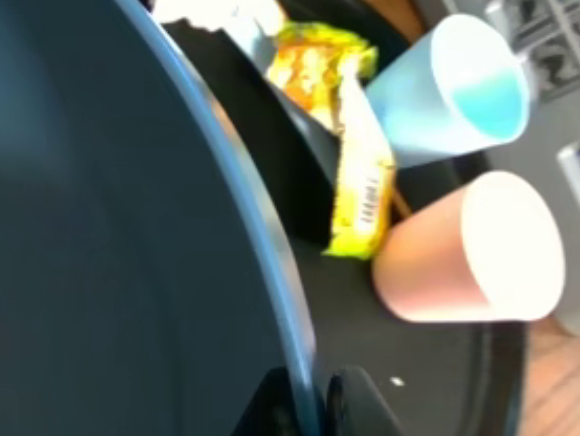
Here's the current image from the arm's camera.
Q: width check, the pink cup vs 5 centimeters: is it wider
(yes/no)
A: Yes
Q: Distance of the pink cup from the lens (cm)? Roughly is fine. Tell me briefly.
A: Around 33 centimeters.
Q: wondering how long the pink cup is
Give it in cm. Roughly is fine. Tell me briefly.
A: 10 centimeters or so.
